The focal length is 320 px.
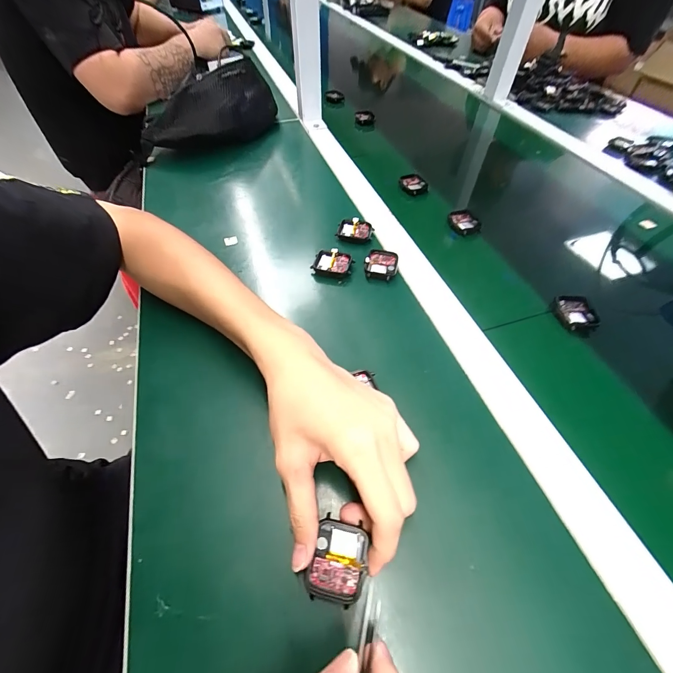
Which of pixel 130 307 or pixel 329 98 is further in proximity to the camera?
pixel 130 307

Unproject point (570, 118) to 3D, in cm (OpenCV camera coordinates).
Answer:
(51.0, -47.5, 70.2)

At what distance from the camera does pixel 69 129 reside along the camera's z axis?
0.805 metres

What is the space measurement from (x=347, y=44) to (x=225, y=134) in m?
1.559

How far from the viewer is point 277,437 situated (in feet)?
0.728

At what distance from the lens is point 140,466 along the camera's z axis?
258 mm

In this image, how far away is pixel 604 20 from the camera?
2.843 ft

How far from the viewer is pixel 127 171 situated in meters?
0.873

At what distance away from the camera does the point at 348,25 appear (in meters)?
1.371

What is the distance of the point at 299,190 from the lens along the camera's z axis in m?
0.571

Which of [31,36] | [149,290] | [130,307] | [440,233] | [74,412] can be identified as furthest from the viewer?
[130,307]

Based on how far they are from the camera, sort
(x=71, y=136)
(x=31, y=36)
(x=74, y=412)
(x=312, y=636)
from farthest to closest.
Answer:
(x=74, y=412) → (x=71, y=136) → (x=31, y=36) → (x=312, y=636)

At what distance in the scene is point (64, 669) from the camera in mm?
318

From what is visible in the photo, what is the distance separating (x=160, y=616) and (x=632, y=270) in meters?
0.884

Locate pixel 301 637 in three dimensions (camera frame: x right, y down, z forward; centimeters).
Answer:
(-2.1, 18.5, 19.8)

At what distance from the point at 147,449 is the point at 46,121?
100.9 cm

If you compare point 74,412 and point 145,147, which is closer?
point 145,147

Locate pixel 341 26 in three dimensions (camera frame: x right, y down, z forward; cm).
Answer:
(2.1, -133.7, 138.4)

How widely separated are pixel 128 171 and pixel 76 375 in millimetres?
737

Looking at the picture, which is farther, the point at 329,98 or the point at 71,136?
the point at 71,136

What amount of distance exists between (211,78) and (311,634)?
30.12 inches

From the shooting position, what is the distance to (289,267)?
2.311 feet
